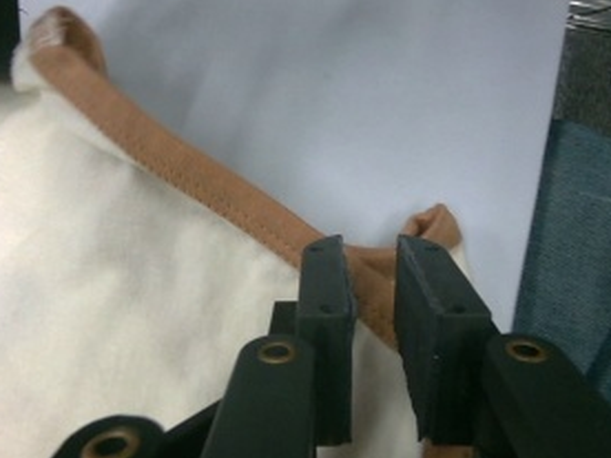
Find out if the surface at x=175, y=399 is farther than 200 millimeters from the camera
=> nope
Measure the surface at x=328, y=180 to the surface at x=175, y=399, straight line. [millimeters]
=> 78 millimeters
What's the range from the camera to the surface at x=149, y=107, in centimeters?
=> 17 centimeters
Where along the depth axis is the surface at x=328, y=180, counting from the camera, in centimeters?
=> 15 centimeters
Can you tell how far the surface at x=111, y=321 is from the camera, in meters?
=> 0.13 meters
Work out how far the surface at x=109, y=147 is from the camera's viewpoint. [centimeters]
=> 15 centimeters
